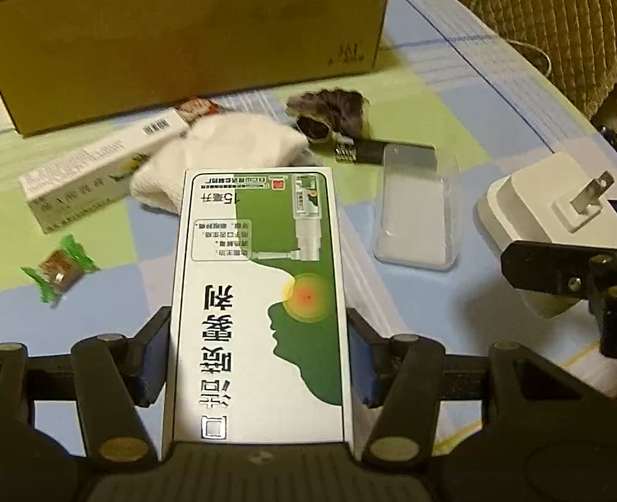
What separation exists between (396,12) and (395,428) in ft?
1.770

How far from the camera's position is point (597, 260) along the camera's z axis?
0.132 m

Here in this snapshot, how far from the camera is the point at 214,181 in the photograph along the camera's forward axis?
163 millimetres

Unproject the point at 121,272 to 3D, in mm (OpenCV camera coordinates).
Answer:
(-122, 16, 287)

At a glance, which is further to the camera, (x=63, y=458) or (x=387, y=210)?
(x=387, y=210)

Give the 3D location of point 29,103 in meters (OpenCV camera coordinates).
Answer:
(-0.228, -0.118, 0.316)

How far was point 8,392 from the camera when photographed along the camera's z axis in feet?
0.230

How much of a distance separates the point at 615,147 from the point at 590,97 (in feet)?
0.652

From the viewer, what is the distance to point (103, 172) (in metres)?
0.292

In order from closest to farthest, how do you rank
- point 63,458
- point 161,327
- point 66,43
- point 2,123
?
point 63,458 → point 161,327 → point 66,43 → point 2,123

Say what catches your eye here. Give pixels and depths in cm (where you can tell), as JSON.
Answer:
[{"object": "white knitted cloth", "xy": [235, 149], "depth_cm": 28.8}, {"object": "open brown cardboard box", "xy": [185, 16], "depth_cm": 30.6}, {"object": "long white carton", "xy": [99, 177], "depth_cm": 29.2}, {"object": "green-wrapped sweet", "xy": [60, 267], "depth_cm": 26.8}, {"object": "clear plastic tray", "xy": [415, 215]}, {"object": "white square plug adapter", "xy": [545, 208], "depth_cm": 17.3}]

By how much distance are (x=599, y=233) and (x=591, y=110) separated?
78.6cm

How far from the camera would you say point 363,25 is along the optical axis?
0.374 meters

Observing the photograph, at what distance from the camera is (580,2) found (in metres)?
0.704

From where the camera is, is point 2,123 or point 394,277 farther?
point 2,123

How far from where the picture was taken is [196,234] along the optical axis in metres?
0.153

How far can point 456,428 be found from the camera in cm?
25.4

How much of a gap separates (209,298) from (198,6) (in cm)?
25.9
